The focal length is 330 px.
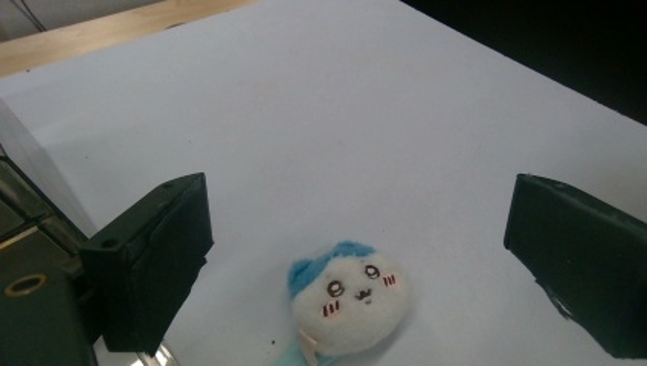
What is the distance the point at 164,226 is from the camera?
0.069 metres

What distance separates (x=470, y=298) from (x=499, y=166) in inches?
4.71

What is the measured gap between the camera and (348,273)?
0.162 m

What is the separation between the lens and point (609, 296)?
6.4 centimetres

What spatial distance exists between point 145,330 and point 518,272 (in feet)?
0.705

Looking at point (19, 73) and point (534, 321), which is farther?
point (19, 73)

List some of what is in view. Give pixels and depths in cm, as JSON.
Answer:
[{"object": "plush", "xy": [347, 296], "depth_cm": 15.5}]

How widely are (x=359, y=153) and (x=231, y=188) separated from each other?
0.328 feet

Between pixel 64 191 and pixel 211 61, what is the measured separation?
0.169 m

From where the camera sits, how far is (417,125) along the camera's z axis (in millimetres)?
284

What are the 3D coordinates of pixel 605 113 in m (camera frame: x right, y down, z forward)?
(0.278, -0.068, 0.321)

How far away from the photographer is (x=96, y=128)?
0.818 feet

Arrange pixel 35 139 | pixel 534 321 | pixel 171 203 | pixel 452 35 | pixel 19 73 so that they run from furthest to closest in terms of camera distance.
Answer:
1. pixel 452 35
2. pixel 19 73
3. pixel 35 139
4. pixel 534 321
5. pixel 171 203

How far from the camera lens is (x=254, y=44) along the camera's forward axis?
1.115 feet

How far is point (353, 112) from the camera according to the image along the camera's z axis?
0.288 meters

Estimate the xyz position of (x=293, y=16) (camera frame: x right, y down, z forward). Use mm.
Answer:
(-33, -195, 386)

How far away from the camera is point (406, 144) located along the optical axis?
269 mm

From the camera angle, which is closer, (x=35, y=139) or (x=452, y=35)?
(x=35, y=139)
